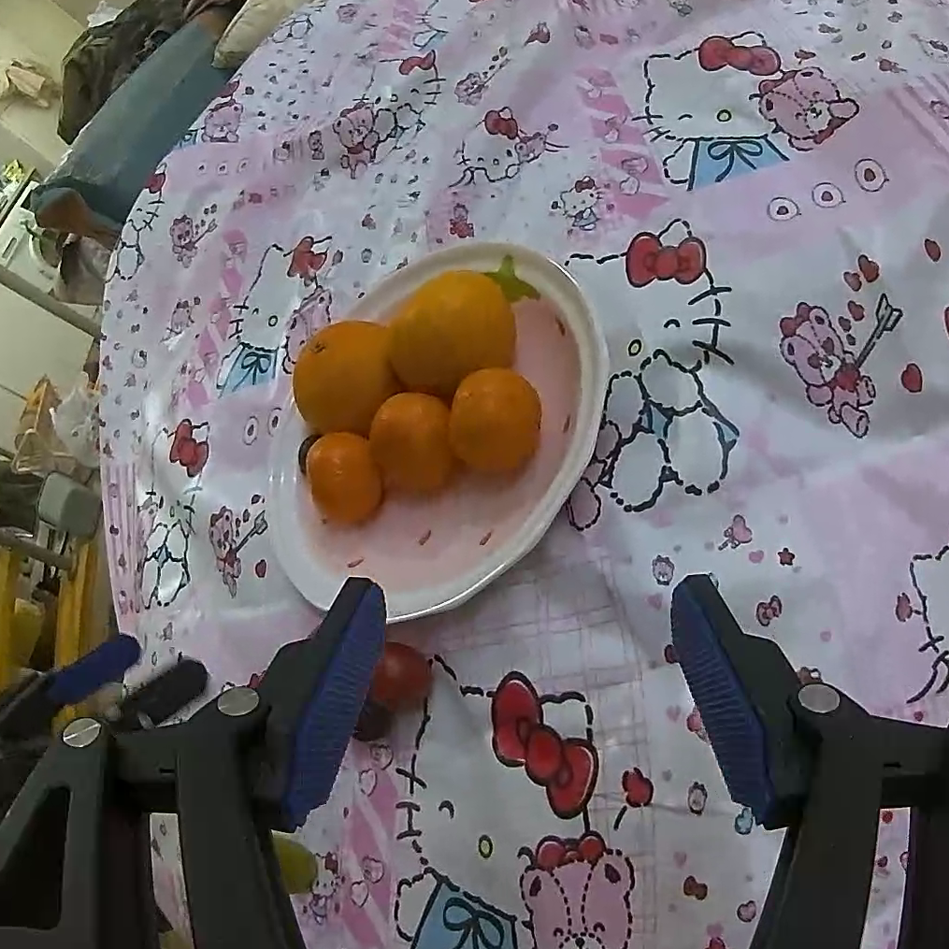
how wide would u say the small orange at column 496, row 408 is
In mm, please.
37 mm
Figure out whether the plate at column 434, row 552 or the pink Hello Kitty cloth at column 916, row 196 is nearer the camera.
the pink Hello Kitty cloth
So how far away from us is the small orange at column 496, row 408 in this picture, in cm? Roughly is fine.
23 cm
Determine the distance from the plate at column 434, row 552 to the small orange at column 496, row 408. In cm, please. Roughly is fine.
7 cm
